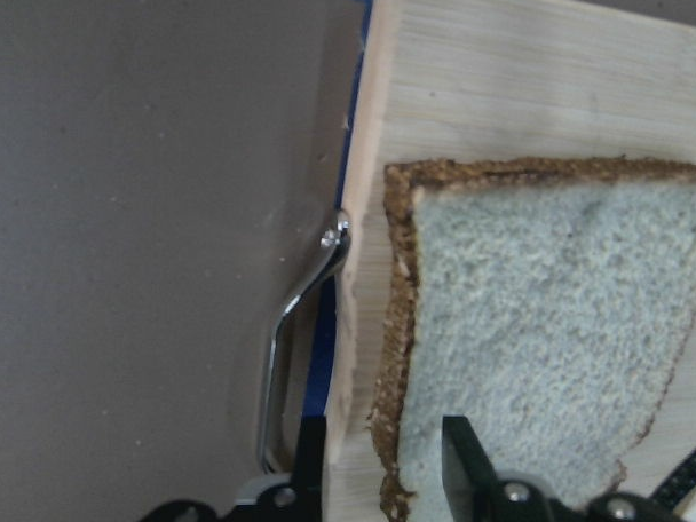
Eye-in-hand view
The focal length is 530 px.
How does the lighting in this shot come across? Dim and rather muted
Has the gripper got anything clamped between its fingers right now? No, its dark fingers look open, with nothing clamped between them.
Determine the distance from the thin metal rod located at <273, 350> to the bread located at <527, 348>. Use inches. 3.0
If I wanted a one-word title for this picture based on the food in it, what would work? Bread
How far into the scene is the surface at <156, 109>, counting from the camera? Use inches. 5.0
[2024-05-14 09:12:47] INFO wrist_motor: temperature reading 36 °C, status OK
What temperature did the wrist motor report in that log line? 36 °C
